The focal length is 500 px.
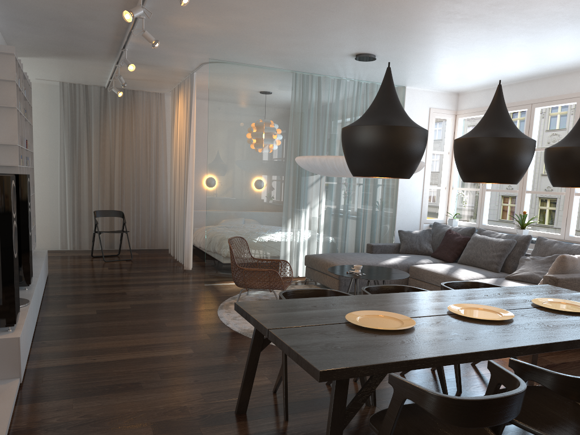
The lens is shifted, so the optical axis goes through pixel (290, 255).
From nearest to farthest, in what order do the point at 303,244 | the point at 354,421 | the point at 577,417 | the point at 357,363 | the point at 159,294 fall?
the point at 357,363, the point at 577,417, the point at 354,421, the point at 159,294, the point at 303,244

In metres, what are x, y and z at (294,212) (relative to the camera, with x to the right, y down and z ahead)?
(0.07, -0.58, 6.79)

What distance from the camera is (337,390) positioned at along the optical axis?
6.55 feet

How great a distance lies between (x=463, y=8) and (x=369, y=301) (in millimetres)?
2591

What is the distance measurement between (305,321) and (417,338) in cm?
56

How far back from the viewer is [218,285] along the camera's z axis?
21.2 feet

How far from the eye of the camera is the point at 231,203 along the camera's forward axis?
253 inches

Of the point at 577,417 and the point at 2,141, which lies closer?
the point at 577,417

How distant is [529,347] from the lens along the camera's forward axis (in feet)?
7.55

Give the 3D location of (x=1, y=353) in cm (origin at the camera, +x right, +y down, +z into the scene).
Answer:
(-180, 62, 313)

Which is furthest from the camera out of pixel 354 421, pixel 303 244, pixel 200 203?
pixel 200 203

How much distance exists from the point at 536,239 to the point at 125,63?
5021 mm

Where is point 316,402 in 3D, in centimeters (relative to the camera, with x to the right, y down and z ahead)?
(17, 93, 316)

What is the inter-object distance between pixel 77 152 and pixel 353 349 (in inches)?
296

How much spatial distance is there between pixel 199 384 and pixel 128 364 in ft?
2.12

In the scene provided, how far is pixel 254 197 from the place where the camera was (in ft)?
21.4

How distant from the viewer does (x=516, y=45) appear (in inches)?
194

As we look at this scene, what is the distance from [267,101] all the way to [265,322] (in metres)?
4.55

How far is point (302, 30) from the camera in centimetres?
475

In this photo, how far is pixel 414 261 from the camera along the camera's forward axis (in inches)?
252

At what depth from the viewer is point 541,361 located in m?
4.12

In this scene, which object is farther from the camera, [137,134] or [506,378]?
[137,134]

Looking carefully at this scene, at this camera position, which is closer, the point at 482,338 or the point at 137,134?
the point at 482,338
